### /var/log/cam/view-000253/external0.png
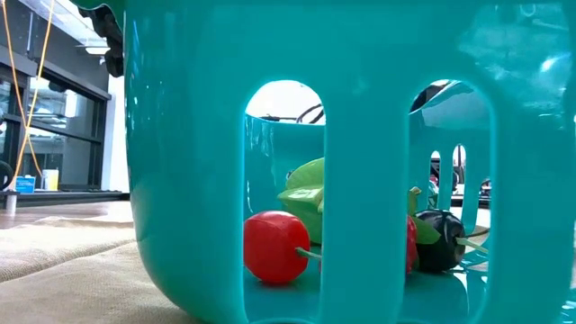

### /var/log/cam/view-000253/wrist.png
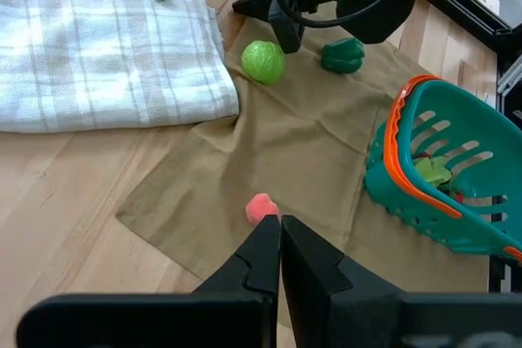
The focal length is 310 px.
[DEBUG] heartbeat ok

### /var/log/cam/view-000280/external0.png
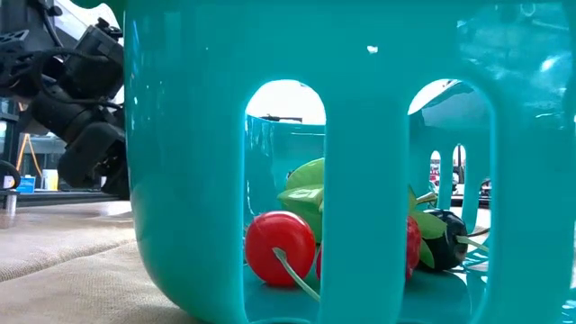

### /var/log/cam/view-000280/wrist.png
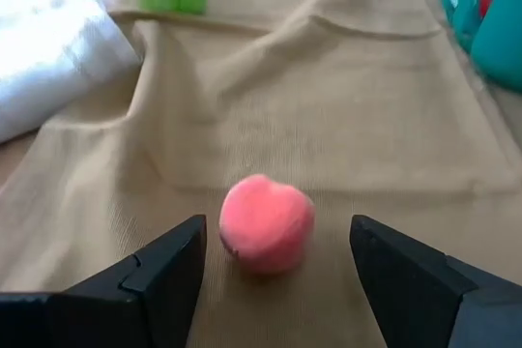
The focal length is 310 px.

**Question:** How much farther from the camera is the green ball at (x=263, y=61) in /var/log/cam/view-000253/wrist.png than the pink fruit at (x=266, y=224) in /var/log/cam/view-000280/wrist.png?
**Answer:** 26.1 cm

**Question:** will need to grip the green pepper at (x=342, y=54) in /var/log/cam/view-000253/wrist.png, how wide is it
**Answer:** About 5.6 cm

